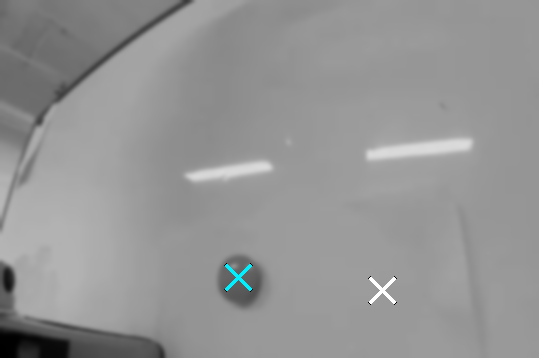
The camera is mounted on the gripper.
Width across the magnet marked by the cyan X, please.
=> 2.9 cm.
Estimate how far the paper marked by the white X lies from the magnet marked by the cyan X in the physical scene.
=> 8.4 cm.
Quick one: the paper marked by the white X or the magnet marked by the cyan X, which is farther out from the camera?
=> The magnet.
